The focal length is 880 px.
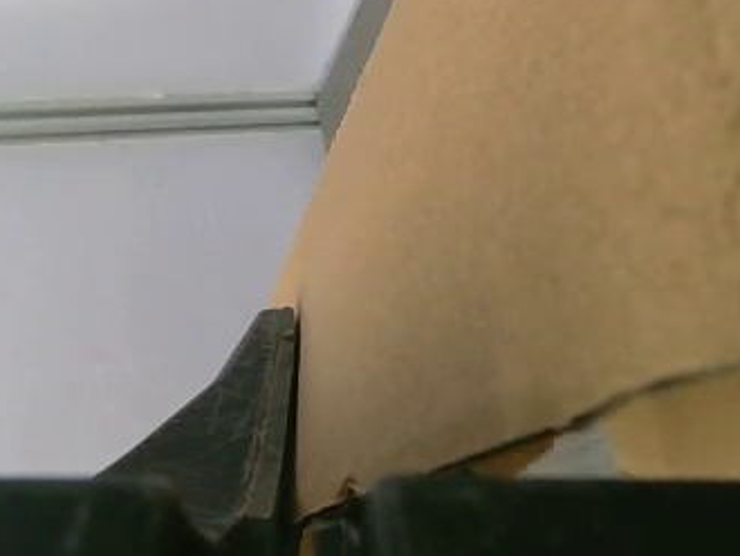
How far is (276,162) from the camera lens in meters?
0.854

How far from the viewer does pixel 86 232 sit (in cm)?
77.7

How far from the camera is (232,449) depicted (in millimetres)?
91

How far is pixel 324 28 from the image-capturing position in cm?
76.0

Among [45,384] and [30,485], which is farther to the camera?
[45,384]

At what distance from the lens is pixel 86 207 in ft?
2.575

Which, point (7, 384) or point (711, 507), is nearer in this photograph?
point (711, 507)

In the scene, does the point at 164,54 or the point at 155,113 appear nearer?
the point at 164,54

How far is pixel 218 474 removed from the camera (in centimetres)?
8.3

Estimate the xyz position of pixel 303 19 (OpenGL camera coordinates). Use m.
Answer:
(-0.057, 0.223, -0.743)

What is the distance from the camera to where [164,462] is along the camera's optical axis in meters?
0.086

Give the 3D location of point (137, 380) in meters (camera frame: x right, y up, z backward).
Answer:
(-0.200, -0.088, -0.749)

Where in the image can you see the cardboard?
[671,81]

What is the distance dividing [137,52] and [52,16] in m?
0.087

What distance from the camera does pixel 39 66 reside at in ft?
2.396

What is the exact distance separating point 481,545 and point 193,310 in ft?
2.516

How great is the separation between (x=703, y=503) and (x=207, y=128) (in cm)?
83.4

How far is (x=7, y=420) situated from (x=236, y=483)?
27.44 inches
